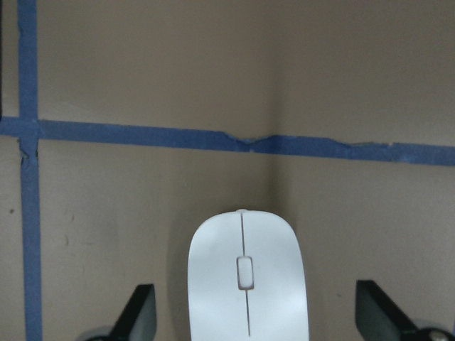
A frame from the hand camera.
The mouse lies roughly 5 mm from the fingertips.
